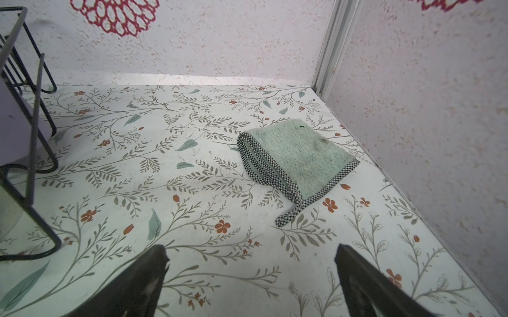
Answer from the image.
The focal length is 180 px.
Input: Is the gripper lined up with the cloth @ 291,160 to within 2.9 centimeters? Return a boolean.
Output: false
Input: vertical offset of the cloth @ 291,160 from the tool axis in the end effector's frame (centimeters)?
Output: 2.6 centimeters down.
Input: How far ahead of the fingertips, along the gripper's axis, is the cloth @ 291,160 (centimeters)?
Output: About 14.6 centimeters.
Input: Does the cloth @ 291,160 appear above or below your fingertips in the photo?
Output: Above.
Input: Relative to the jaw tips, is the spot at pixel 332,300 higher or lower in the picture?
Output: Lower.
